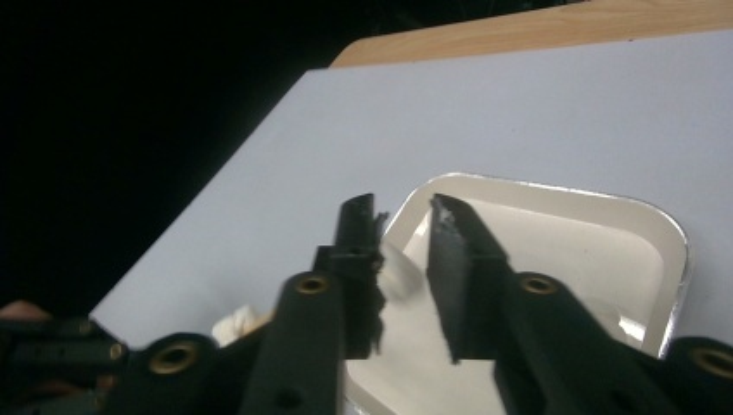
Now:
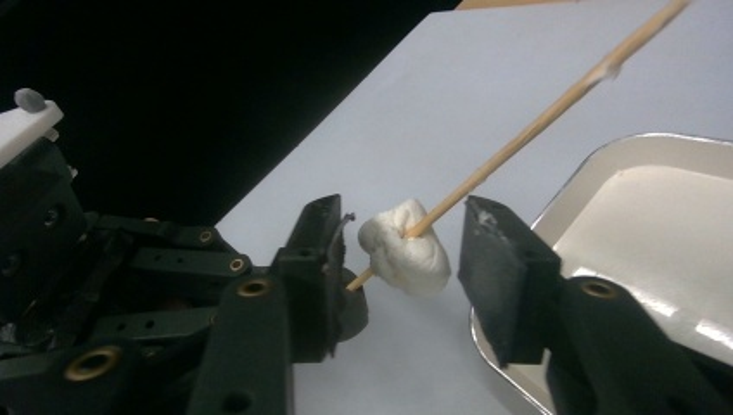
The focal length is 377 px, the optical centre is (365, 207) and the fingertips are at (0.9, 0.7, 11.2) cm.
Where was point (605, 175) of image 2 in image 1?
[422, 212]
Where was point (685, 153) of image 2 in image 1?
[471, 187]
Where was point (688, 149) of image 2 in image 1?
[472, 185]
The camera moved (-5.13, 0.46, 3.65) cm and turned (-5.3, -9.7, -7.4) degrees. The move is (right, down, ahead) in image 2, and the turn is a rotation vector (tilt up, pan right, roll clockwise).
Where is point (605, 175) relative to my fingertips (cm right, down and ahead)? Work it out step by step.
Match in image 1: (422, 212)
Lens distortion: small
Corrected for the turn = (422, 212) rotated by (5.3, 9.7, 7.4) degrees = (491, 188)
Shift in x = 491 - 605 = -114 px
Pixels from centre = 491 - 365 = 126 px
Depth = (focal length * move right - pixels from centre * move ahead) / shift = (377 * (-5.13) - 126 * 3.65) / (-114) = (-1934.01 - 459.9) / (-114) = -2393.91 / (-114) = 21.0 cm
Right of the camera = (x - centre x) * depth / focal length = (605 - 365) * 21.0 / 377 = 13.4 cm
Down from the camera = (y - centre y) * depth / focal length = (175 - 207) * 21.0 / 377 = -1.8 cm
From the fingertips = (right, down, depth) - fingertips = (13.4, -1.8, 21.0) - (0.9, 0.7, 11.2) = (12.5, -2.5, 9.8) cm
Is that point where the fingertips would close? no
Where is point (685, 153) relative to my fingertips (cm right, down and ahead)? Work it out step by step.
Match in image 1: (471, 187)
Lens distortion: small
Corrected for the turn = (471, 187) rotated by (5.3, 9.7, 7.4) degrees = (549, 169)
Shift in x = 549 - 685 = -136 px
Pixels from centre = 549 - 365 = 184 px
Depth = (focal length * move right - pixels from centre * move ahead) / shift = (377 * (-5.13) - 184 * 3.65) / (-136) = (-1934.01 - 671.6) / (-136) = -2605.61 / (-136) = 19.2 cm
Right of the camera ~ 16.5 cm
Down from the camera ~ -2.8 cm
From the fingertips = (right, down, depth) - fingertips = (16.5, -2.8, 19.2) - (0.9, 0.7, 11.2) = (15.6, -3.5, 8.0) cm
Is that point where the fingertips would close? no
